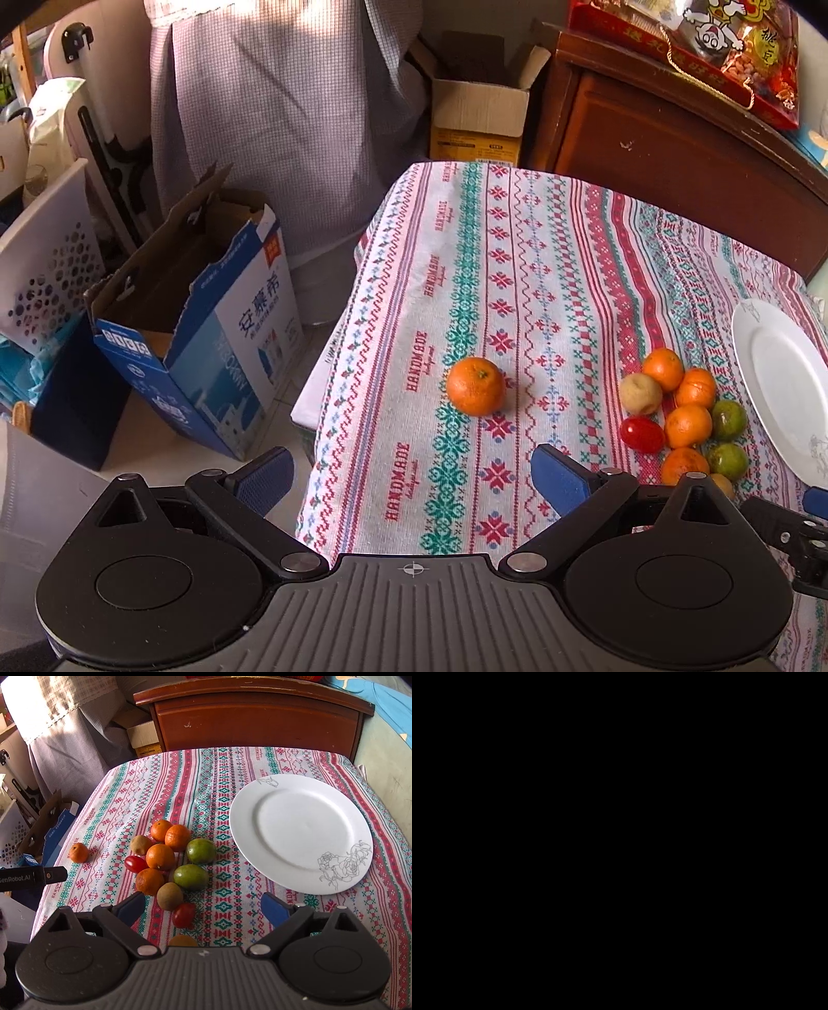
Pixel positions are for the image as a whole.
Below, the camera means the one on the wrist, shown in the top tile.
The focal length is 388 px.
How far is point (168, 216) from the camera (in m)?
0.314
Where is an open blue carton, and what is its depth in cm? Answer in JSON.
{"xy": [207, 331], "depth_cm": 35.2}
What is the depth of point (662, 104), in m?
0.256
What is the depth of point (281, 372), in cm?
55.6
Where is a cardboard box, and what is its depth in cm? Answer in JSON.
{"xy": [477, 119], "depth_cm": 43.0}
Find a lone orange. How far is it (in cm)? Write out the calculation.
Location: (475, 385)
Endpoints: (475, 356), (475, 417)
Span in the image = 417 − 356 = 61 px
Actual span ≈ 3.1 cm
Distance = focal length × actual span ÷ span in the image = 388 × 3.1 ÷ 61 = 19.7 cm
